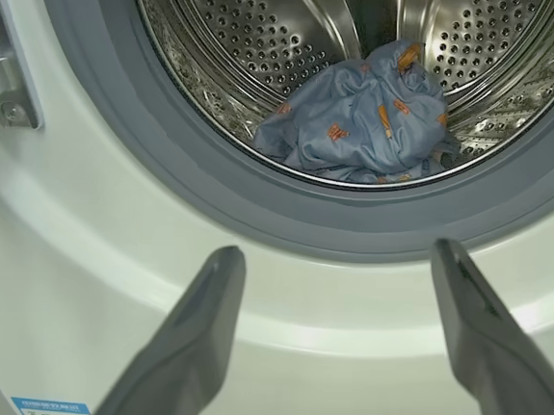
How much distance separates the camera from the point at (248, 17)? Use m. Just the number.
0.530

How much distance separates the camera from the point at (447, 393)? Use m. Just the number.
0.355

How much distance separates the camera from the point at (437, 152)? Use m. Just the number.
0.392

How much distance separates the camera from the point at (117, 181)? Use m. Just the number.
0.286

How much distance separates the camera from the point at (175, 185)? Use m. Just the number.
0.282

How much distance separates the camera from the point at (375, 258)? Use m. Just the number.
0.307

